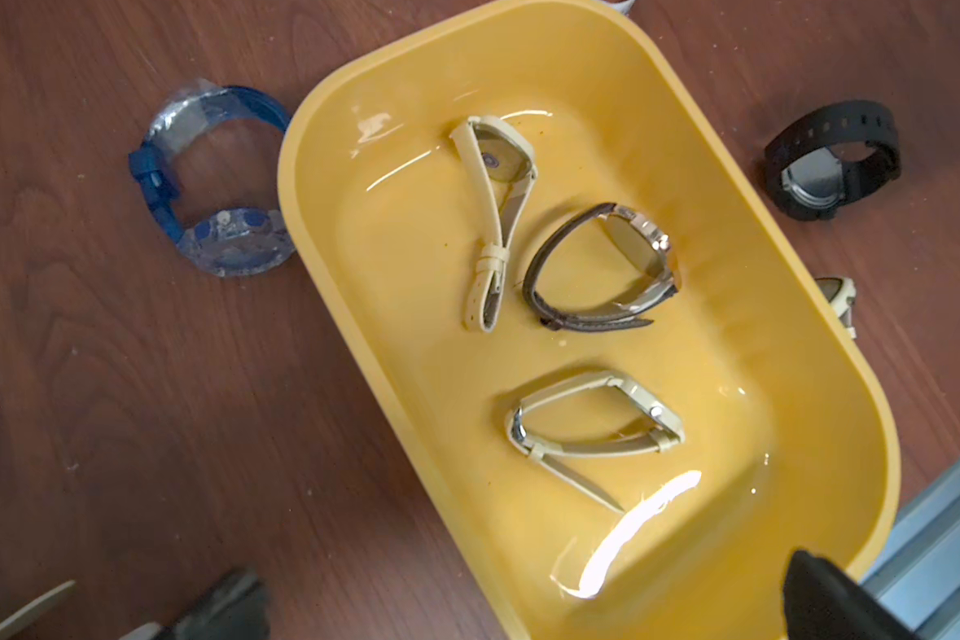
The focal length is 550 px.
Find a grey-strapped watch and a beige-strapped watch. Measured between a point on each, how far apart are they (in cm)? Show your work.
Grey-strapped watch: at (639, 239), depth ≈ 26.1 cm
Beige-strapped watch: at (493, 151), depth ≈ 25.8 cm
Difference across the image ≈ 8.0 cm
Depth difference = 26.1 - 25.8 = 0.3 cm
Straight-line distance = sqrt(difference across the image^2 + depth difference^2) = sqrt(8.0^2 + 0.3^2) = 8.0 cm
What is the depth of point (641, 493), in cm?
24.4
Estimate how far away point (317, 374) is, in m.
0.233
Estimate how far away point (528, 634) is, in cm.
17.1
